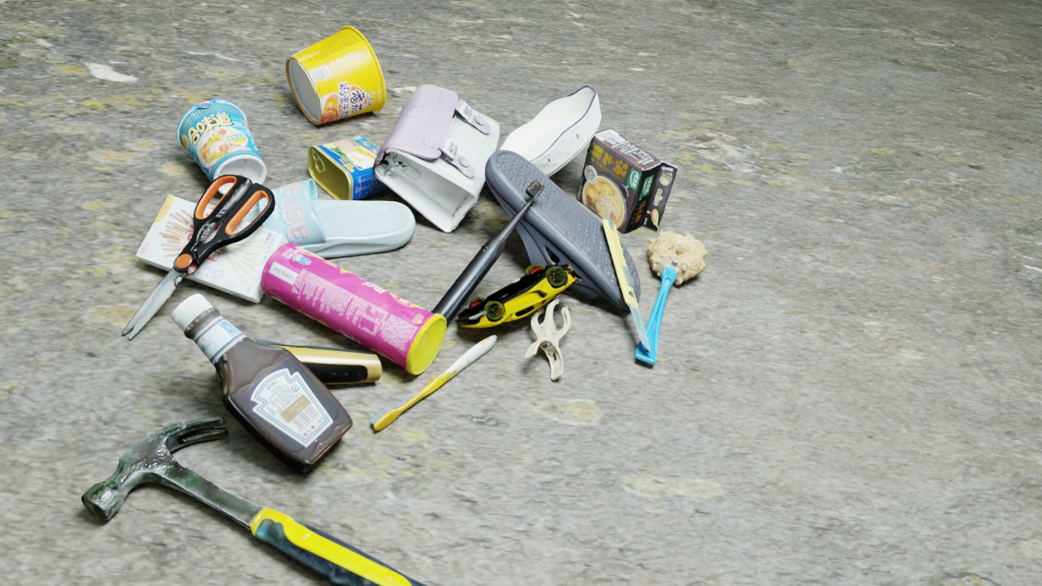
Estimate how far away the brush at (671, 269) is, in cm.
97.0
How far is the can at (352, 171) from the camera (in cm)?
105.9
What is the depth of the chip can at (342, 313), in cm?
84.4
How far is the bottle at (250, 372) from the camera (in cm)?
71.6
